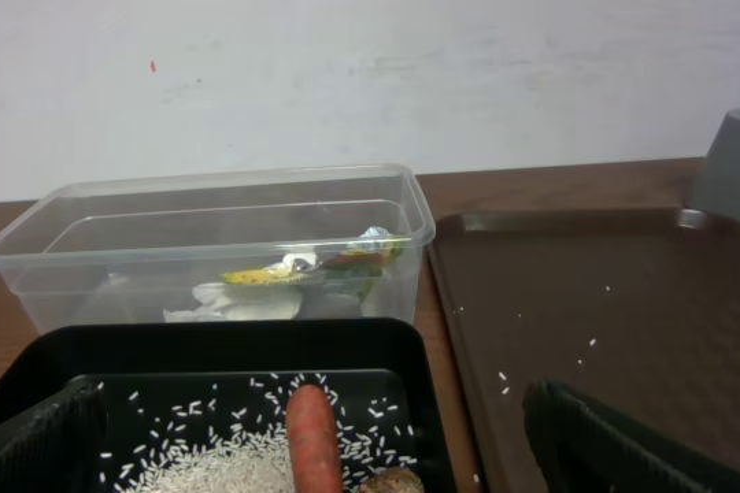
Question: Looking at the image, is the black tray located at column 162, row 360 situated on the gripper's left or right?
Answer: left

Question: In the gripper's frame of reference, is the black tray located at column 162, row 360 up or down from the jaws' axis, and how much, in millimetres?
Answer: 144 down

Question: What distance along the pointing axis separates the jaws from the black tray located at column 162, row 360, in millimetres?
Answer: 182

